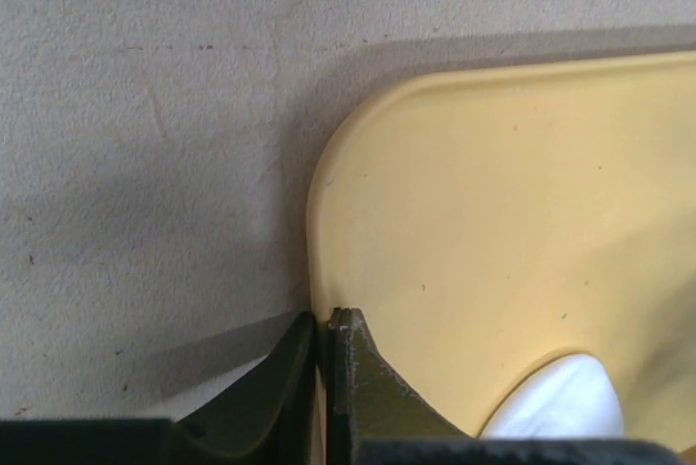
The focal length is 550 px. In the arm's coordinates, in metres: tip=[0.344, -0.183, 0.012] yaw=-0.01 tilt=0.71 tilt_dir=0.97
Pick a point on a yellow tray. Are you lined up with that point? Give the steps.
Yellow tray: at (551, 205)
Where the gripper would land if lowered straight down: (323, 309)
Offset right in the image: about 0.081 m
Offset up in the image: about 0.022 m
Image right, in the arm's axes = (cos(yaw), sin(yaw)) = (cos(-0.01), sin(-0.01)) = (1.000, -0.010)
Image up, in the arm's axes = (-sin(yaw), cos(yaw)) = (0.010, 1.000)
Move = offset right * image right + offset up * image up = 0.081 * (1.000, -0.010) + 0.022 * (0.010, 1.000) = (0.081, 0.021) m
New position = tip + move = (0.344, -0.183) + (0.081, 0.021) = (0.425, -0.162) m
Length of the move = sqrt(0.081^2 + 0.021^2) = 0.084 m
Lined up (within 0.02 m)? 0.084 >= 0.02, so no
